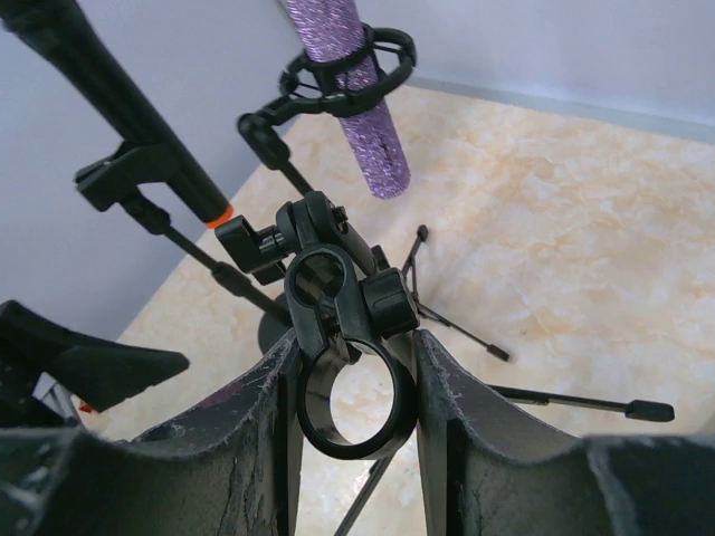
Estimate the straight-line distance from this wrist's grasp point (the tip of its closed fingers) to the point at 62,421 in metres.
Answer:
0.291

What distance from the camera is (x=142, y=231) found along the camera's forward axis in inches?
31.66

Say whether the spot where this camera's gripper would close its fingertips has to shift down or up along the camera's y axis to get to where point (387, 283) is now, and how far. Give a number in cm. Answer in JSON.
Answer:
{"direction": "up", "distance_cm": 1.8}

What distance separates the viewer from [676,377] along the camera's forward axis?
1.269ft

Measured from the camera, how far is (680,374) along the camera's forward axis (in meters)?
0.387

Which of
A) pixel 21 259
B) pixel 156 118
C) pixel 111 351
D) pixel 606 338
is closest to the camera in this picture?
pixel 111 351

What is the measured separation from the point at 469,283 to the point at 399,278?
41.7cm

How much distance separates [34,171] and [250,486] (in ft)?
2.485

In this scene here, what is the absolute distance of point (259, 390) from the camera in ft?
0.310

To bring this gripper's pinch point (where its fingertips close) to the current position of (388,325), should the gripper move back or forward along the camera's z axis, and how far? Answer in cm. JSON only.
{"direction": "back", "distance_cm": 2.4}

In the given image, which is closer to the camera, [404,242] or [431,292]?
[431,292]

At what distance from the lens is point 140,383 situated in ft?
1.150

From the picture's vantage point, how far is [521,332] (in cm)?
47.1

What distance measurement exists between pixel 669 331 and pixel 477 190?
26.4 cm

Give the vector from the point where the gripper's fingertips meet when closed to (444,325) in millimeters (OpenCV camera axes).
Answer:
(92, 40, 367)

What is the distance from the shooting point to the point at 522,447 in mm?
63

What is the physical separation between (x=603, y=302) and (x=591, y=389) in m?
0.085

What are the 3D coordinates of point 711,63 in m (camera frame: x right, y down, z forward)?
(0.337, -0.195, 0.443)

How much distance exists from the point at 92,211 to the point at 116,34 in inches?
10.09

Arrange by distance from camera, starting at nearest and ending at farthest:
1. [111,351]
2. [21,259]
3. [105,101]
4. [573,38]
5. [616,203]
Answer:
[111,351] < [105,101] < [616,203] < [573,38] < [21,259]

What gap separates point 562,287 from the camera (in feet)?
1.550

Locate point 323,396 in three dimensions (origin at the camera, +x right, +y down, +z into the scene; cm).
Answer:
(-0.9, 3.4, 12.9)

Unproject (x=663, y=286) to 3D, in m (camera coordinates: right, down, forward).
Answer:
(0.279, 0.017, 0.427)

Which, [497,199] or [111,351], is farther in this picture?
[497,199]

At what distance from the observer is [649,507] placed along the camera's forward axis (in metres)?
0.030

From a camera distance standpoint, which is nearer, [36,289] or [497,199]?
[497,199]

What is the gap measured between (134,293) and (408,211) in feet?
1.658
